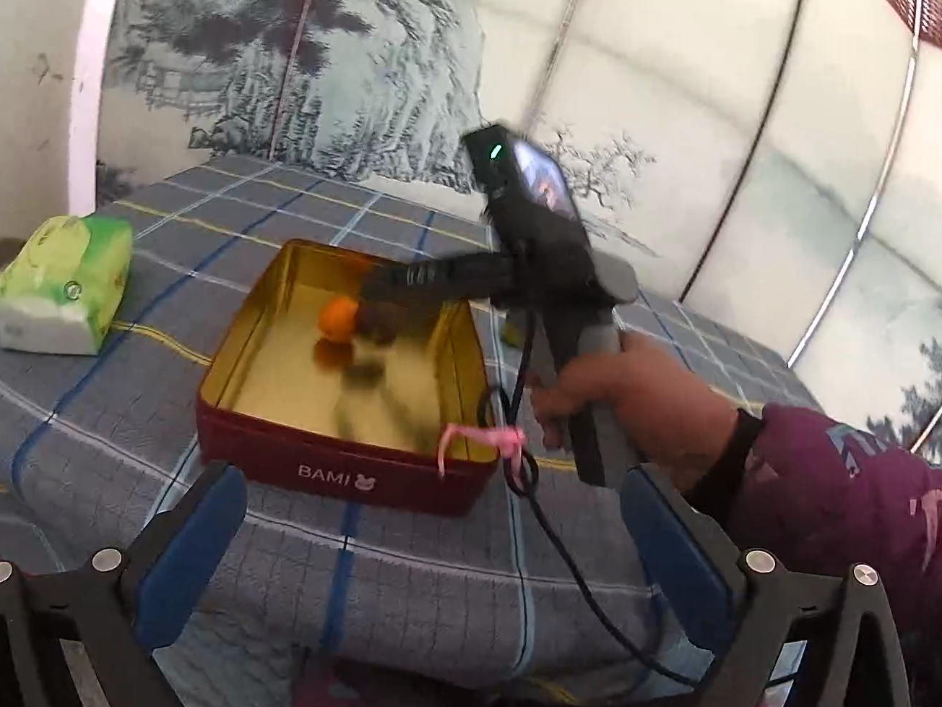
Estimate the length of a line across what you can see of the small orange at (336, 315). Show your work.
True span ≈ 3.8 cm
Opposite edges: (333, 341), (340, 296)
Span in the image = sqrt((340 - 333)^2 + (341 - 296)^2) = 46 px
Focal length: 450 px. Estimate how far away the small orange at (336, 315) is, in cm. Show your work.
Distance from the camera = focal length * true span / span in the image = 450 * 3.8 / 46 = 37.2 cm
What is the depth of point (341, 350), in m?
0.36
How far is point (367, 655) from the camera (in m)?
0.18
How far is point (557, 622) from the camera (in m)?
0.21
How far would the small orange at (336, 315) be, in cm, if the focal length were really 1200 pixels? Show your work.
Distance from the camera = focal length * true span / span in the image = 1200 * 3.8 / 46 = 99.1 cm
